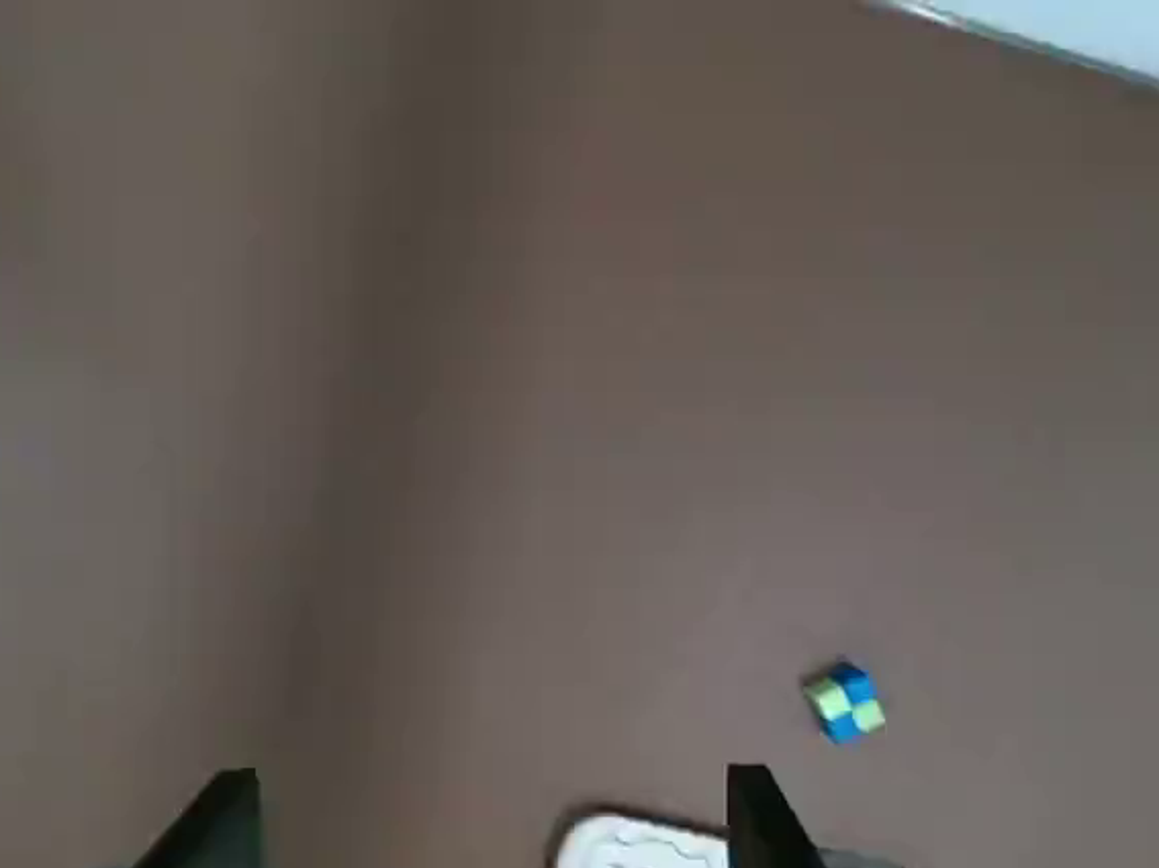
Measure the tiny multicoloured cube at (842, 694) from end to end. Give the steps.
Physical size ≈ 5.0 cm
Edge pixels: (830, 670), (862, 734)
Apparent size = √((862 − 830)² + (734 − 670)²) = 72 px
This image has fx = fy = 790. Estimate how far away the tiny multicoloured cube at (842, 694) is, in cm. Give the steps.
Distance = focal length × physical size / apparent size = 790 × 5.0 / 72 = 54.9 cm
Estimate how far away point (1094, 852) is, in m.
0.63
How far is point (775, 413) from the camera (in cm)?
56.2
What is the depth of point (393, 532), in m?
0.55
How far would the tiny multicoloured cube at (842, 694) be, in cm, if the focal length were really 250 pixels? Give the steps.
Distance = focal length × physical size / apparent size = 250 × 5.0 / 72 = 17.4 cm
